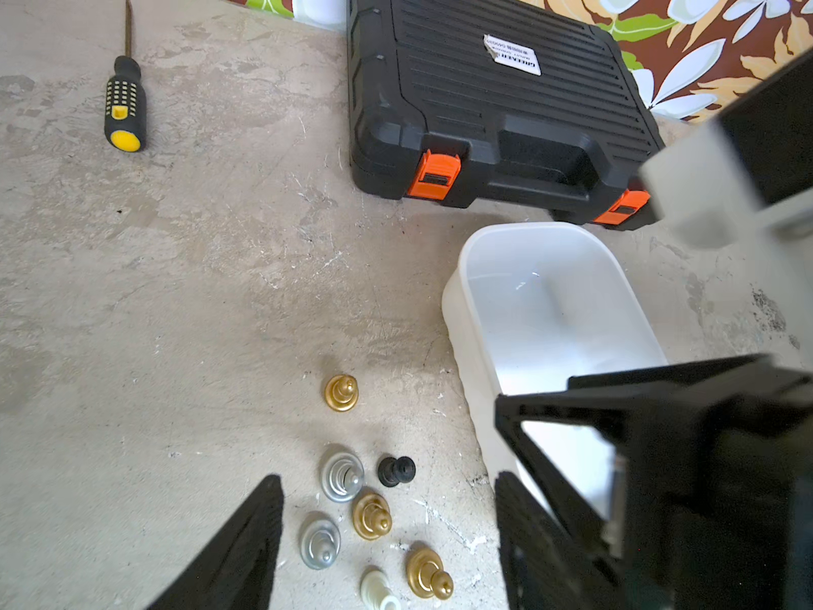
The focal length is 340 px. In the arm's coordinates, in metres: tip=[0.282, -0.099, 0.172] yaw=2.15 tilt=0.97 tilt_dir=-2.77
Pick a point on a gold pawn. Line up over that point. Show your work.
Gold pawn: pixel (341, 392)
Where the gripper would land: (327, 487)
Gap right in the picture ≈ 0.003 m
Gap up in the picture ≈ 0.058 m
Picture right, in the arm's axes = (cos(yaw), sin(yaw)) = (cos(2.15), sin(2.15)) = (-0.547, 0.837)
Picture up, in the arm's axes = (-sin(yaw), cos(yaw)) = (-0.837, -0.547)
Move = gap right × picture right + gap up × picture up = 0.003 × (-0.547, 0.837) + 0.058 × (-0.837, -0.547) = (-0.050, -0.029) m
Goal = tip + move = (0.282, -0.099) + (-0.050, -0.029) = (0.232, -0.128) m
Distance to move = √((-0.050)² + (-0.029)²) = 0.058 m
Already lined up (within 0.02 m)? 0.058 ≥ 0.02, so no
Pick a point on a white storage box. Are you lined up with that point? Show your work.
White storage box: pixel (544, 318)
Where the gripper would land: (327, 487)
Gap right in the picture ≈ 0.200 m
Gap up in the picture ≈ 0.138 m
Picture right, in the arm's axes = (cos(yaw), sin(yaw)) = (cos(2.15), sin(2.15)) = (-0.547, 0.837)
Picture up, in the arm's axes = (-sin(yaw), cos(yaw)) = (-0.837, -0.547)
Move = gap right × picture right + gap up × picture up = 0.200 × (-0.547, 0.837) + 0.138 × (-0.837, -0.547) = (-0.225, 0.092) m
Goal = tip + move = (0.282, -0.099) + (-0.225, 0.092) = (0.057, -0.007) m
Distance to move = √((-0.225)² + 0.092²) = 0.243 m
Lined up (within 0.02 m)? 0.243 ≥ 0.02, so no
